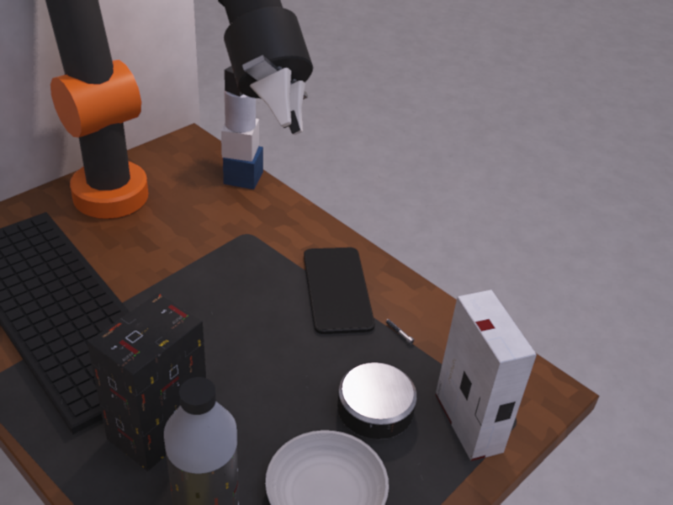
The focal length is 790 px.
the depth at the block @ [243, 171]? Answer in inches. Looks like 45.8 inches.
Determine whether the cylinder @ [239, 113] is located at a distance greater than 100 inches from the camera. Nope.
Relative to the camera, is the can @ [376, 401] nearer than the spot at pixel [346, 283]? Yep.
The spot at pixel [68, 300] is less than 30 inches from camera, true? Nope.
Report the depth value at the box @ [483, 374]. Answer in inches. 30.5 inches from the camera.
